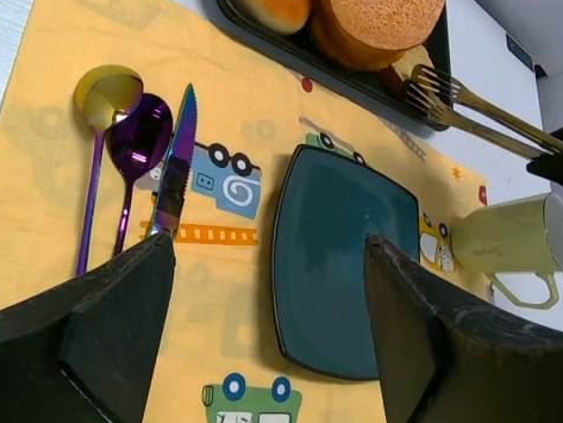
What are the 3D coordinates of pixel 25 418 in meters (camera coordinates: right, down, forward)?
(-0.037, 0.030, 0.068)

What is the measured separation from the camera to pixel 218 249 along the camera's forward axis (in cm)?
33.8

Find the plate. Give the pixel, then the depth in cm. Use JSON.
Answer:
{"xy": [341, 259], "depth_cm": 39.9}

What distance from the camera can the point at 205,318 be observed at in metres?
0.323

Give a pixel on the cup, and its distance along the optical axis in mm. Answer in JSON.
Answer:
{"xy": [513, 241], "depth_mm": 479}

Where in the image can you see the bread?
[412,62]

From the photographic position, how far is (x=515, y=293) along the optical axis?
2.084ft

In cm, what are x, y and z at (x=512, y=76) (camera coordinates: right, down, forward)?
(39.2, -22.8, 77.6)

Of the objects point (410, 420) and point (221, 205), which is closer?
point (410, 420)

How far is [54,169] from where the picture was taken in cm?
27.3

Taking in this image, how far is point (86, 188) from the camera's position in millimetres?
284

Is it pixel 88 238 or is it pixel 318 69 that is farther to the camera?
pixel 318 69

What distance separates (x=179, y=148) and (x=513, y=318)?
278 millimetres

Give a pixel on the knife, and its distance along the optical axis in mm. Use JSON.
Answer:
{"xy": [176, 156], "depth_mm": 326}

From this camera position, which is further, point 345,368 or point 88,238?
point 345,368

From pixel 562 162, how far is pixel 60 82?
0.422 m

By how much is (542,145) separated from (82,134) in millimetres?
412

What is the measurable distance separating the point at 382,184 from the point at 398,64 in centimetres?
14.7

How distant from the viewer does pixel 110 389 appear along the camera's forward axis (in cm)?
9.8

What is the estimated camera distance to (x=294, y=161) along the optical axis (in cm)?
37.2

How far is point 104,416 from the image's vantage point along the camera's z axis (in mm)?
96
